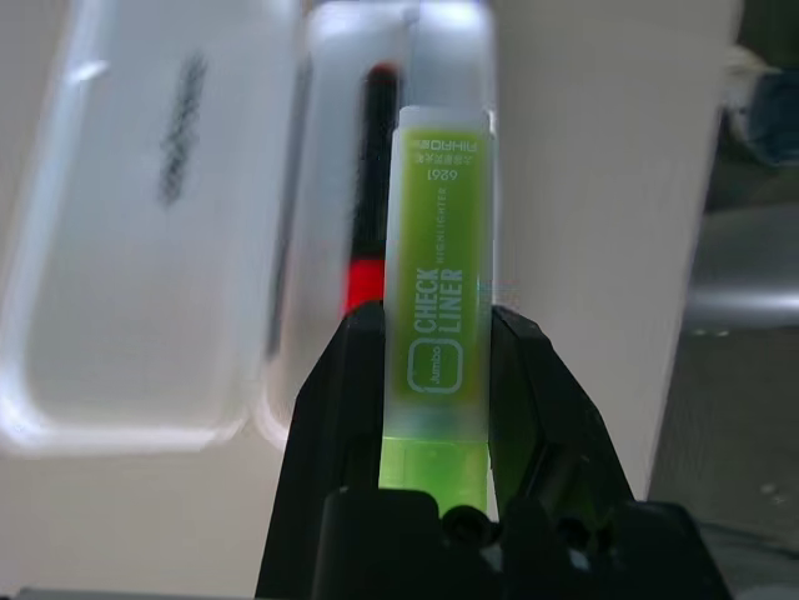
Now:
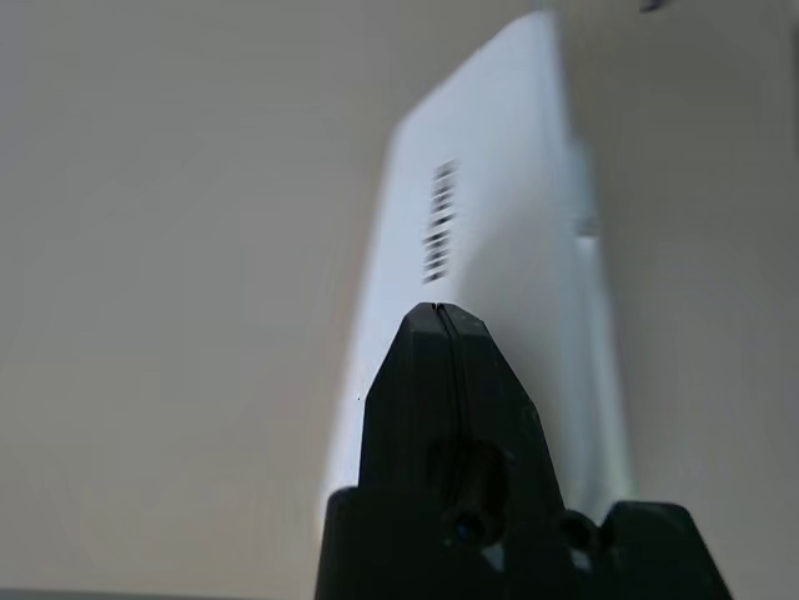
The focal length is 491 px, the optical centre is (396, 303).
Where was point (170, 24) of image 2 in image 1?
out of view
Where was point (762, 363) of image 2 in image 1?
[630, 240]
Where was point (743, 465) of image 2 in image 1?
[593, 336]
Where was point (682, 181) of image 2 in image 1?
[592, 37]
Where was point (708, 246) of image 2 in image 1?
[605, 117]
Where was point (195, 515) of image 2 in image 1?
[137, 411]
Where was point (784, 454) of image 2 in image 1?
[629, 324]
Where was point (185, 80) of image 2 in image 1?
out of view
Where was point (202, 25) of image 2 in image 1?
out of view
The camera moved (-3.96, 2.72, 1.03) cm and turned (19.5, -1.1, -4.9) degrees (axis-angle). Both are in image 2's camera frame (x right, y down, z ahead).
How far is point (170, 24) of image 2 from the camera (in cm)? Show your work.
In image 1: out of view, so can't triangulate
Depth ≈ 39.1 cm
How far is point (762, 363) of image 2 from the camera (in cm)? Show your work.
In image 1: (630, 240)
Lens distortion: small
Without the rotation = (630, 240) rotated by (-19.5, 1.1, 4.9) degrees = (644, 431)
Shift in x = 644 − 762 = -118 px
Pixels from centre = 644 − 396 = 248 px
Depth = (focal length × move right − pixels from centre × move ahead) / shift = (491 × (-3.96) − 248 × 1.03) / (-118) = (-1944.36 − 255.44) / (-118) = -2199.8 / (-118) = 18.6 cm
